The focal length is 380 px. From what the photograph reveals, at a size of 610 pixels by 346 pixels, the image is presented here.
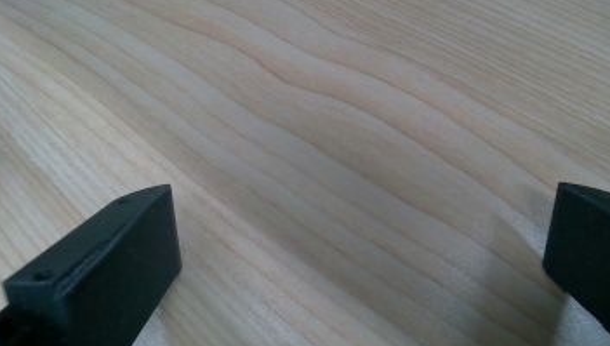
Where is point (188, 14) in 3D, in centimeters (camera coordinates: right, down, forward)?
(-3.4, -4.7, 11.2)

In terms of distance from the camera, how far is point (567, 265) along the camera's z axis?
6.6 cm

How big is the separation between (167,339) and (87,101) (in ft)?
0.21

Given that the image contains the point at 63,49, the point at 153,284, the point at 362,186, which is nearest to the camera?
the point at 153,284

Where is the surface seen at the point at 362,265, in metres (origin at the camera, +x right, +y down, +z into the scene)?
(0.012, 0.019, 0.078)

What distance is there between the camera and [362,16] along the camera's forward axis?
111mm

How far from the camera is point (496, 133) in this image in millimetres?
92

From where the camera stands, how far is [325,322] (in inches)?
2.87

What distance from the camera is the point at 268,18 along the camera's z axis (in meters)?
0.11

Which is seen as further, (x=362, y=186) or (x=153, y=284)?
(x=362, y=186)

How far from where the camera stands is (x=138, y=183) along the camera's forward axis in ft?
0.29

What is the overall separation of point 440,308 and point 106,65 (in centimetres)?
10.2

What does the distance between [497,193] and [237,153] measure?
6.1 centimetres

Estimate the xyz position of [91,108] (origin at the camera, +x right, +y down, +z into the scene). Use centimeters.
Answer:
(-5.3, -1.6, 9.7)

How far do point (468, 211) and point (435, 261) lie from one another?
0.047 feet

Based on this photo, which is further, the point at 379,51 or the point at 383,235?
the point at 379,51

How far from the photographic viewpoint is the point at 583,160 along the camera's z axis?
3.43 inches

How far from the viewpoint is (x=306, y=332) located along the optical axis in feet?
0.24

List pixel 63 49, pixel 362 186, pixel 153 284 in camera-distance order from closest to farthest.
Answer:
pixel 153 284
pixel 362 186
pixel 63 49

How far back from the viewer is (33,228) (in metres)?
0.08

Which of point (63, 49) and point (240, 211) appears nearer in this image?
point (240, 211)

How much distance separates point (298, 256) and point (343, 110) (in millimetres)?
39
